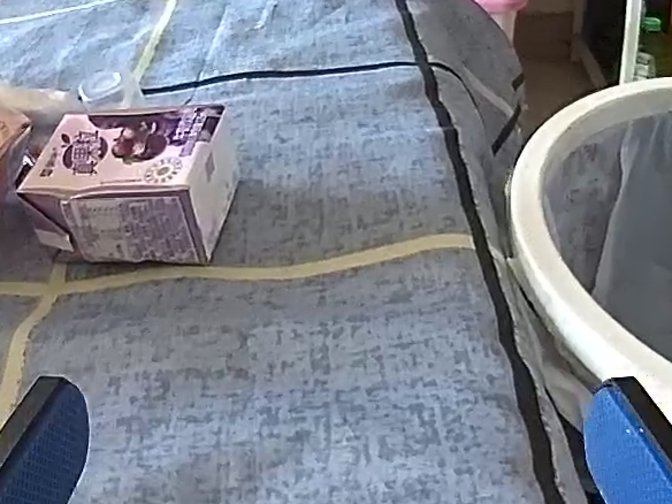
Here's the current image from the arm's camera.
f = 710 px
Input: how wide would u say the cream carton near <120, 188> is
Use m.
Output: 0.082 metres
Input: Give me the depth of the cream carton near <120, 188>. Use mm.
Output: 235 millimetres
